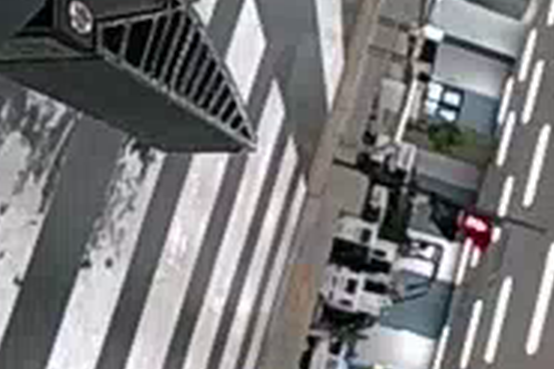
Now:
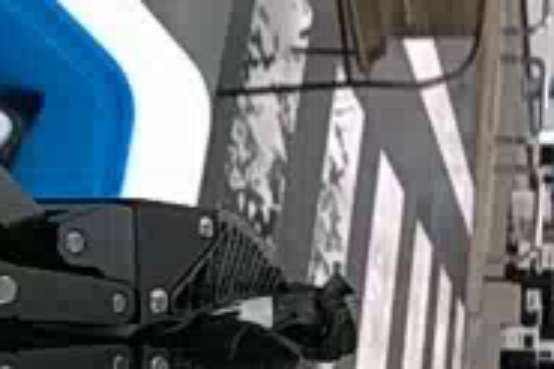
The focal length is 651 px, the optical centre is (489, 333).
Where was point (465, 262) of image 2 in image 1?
[317, 139]
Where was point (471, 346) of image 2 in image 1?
[305, 227]
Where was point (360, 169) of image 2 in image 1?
[221, 0]
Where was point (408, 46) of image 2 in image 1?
out of view
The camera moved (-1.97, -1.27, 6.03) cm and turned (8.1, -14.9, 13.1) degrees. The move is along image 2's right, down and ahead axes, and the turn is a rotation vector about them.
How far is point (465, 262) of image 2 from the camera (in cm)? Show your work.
Match in image 1: (317, 139)
Lens distortion: small
Without the rotation = (317, 139) rotated by (-8.1, 14.9, -13.1) degrees = (465, 263)
Disparity in y = 263 − 262 = 1 px, too small to triangulate
Depth by eye ≈ 640.2 cm
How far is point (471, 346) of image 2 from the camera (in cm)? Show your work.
Match in image 1: (305, 227)
Lens distortion: small
Without the rotation = (305, 227) rotated by (-8.1, 14.9, -13.1) degrees = (471, 345)
Disparity in y = 345 − 346 = -1 px, too small to triangulate
Depth by eye ≈ 689.6 cm
